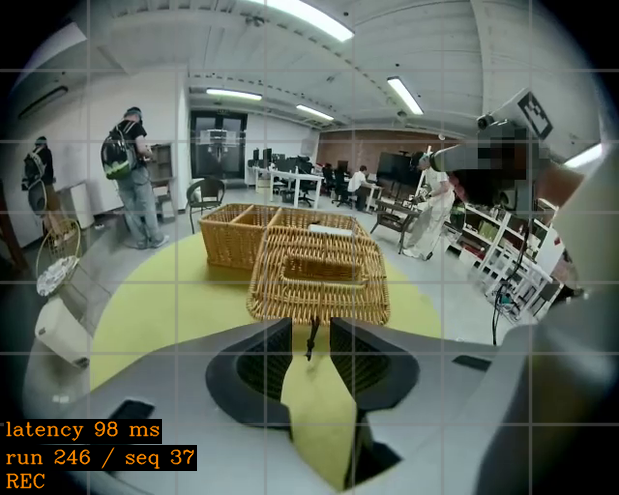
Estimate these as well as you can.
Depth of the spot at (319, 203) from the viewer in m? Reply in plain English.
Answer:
The picture puts the spot at (319, 203) at a depth of 3.86 meters.
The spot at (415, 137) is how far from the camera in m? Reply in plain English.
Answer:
Looking through the camera, the spot at (415, 137) is about 2.78 meters away.
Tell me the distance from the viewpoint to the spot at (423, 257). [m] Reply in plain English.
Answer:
From where the picture was taken, the spot at (423, 257) is about 1.90 meters away.
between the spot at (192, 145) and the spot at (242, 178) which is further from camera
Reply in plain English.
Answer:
When the spot at (192, 145) and the spot at (242, 178) are compared by camera distance, the farther is the spot at (242, 178).
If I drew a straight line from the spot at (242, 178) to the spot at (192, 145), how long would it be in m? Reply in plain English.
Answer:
Going straight from the spot at (242, 178) to the spot at (192, 145) covers 1.97 meters.
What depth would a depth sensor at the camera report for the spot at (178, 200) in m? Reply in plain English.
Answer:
The spot at (178, 200) appears at a camera distance of 2.02 meters.
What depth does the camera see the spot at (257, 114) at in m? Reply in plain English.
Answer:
In camera coordinates, the spot at (257, 114) has a depth of 3.69 meters.
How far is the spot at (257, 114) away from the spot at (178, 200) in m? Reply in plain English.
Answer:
Between the spot at (257, 114) and the spot at (178, 200), the distance is 3.98 meters.
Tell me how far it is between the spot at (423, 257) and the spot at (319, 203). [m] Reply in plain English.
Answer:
The distance separating the spot at (423, 257) and the spot at (319, 203) is roughly 2.79 meters.
